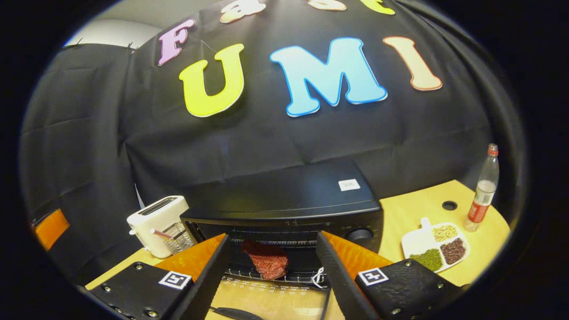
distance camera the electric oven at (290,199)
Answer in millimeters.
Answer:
approx. 245 mm
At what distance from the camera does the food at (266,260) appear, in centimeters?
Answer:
approx. 25.3 cm
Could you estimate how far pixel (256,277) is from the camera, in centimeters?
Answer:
approx. 22.4 cm
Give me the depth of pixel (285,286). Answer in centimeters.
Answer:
approx. 21.7 cm
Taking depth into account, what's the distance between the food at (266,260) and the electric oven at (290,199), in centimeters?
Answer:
approx. 14.0 cm
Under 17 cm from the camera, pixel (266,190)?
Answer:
no
